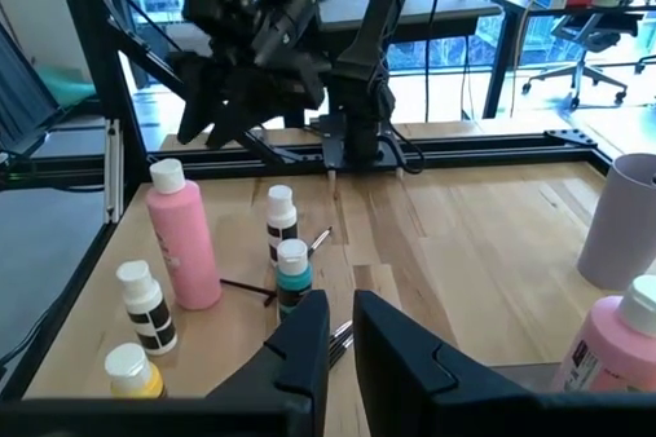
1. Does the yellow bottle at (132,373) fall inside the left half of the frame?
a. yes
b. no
a
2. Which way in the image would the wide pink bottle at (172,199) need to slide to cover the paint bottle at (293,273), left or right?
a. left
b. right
b
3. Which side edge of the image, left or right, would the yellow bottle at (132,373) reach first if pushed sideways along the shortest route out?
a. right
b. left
b
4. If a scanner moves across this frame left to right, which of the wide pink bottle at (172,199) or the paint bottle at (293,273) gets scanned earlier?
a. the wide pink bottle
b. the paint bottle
a
